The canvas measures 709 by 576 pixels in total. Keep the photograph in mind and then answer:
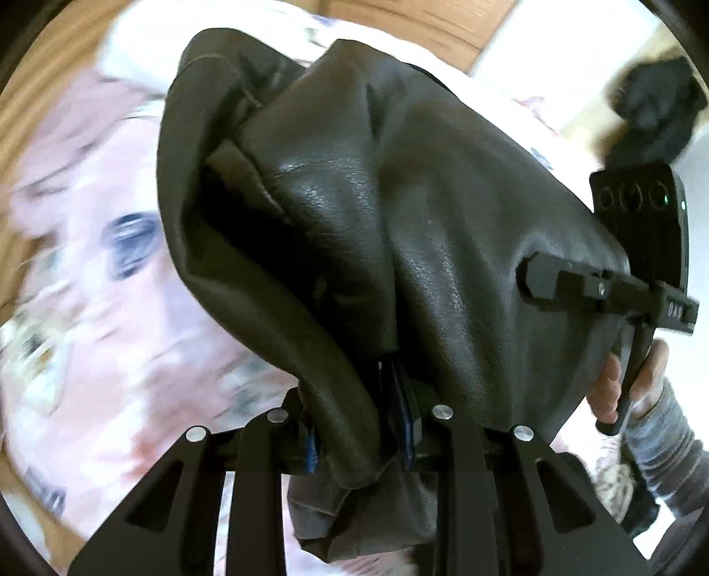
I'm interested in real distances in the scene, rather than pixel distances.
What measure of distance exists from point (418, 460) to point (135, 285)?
331mm

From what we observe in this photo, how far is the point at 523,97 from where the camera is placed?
4.003ft

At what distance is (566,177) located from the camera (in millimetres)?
678

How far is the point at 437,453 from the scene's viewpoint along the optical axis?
2.51 inches

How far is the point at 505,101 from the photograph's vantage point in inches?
28.94

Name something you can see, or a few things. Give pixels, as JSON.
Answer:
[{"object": "black jacket", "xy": [443, 222]}, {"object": "pink bedding", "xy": [111, 332]}, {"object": "black leather garment", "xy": [399, 231]}]

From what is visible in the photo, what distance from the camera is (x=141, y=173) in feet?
0.883

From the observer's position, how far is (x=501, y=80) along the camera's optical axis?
118.6 centimetres

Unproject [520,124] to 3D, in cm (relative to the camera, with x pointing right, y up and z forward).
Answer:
(58.5, 59.5, 69.6)

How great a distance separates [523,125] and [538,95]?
3.478 ft

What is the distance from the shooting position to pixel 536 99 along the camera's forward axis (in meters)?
1.183

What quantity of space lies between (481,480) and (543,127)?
1.287m

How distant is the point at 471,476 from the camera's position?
0.160 ft

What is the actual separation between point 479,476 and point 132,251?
1.243ft

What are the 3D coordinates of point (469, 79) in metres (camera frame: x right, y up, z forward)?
(0.412, 0.774, 0.701)
